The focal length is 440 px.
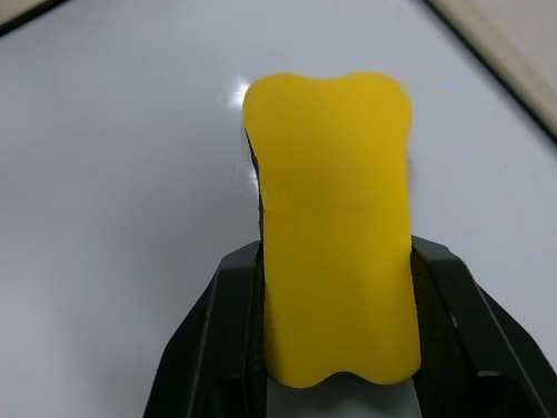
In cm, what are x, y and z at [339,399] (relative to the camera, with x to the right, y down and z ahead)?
(1.3, 3.9, 9.0)

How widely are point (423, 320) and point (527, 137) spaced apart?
0.07 metres

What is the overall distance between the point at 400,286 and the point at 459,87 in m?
0.06

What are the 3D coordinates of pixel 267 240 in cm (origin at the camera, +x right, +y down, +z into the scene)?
(-0.2, 0.6, 8.6)

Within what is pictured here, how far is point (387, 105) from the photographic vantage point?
0.10 metres

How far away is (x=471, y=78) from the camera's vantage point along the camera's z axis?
119 mm

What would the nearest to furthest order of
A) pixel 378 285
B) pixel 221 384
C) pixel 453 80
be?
pixel 221 384, pixel 378 285, pixel 453 80

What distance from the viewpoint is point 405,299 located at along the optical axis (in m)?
0.08

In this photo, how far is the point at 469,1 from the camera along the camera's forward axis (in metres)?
0.12

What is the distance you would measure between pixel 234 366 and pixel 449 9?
0.11 m

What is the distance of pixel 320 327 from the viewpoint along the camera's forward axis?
81mm

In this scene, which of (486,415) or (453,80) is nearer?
(486,415)

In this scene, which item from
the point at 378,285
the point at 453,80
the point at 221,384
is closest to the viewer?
the point at 221,384

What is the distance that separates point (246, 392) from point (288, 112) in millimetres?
58

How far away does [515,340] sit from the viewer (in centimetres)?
6.5

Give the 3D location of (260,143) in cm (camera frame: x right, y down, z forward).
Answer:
(-0.4, -1.4, 9.4)

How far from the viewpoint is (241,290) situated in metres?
0.07

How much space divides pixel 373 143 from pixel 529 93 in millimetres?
54

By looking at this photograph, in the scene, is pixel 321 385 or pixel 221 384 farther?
pixel 321 385

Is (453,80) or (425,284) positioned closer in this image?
(425,284)

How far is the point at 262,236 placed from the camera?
0.294 feet

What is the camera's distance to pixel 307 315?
0.08 meters
